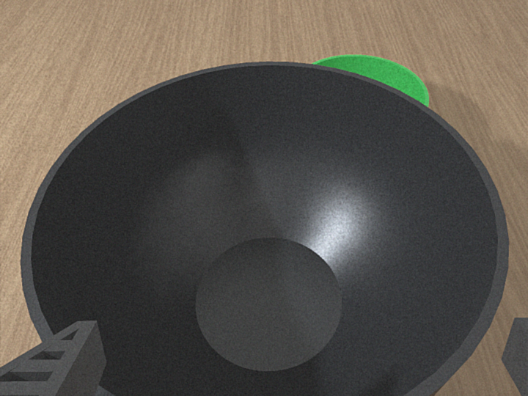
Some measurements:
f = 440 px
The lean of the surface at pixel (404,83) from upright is 2°.
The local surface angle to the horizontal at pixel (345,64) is 89°.
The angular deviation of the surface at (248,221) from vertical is 53°.
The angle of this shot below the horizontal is 49°.
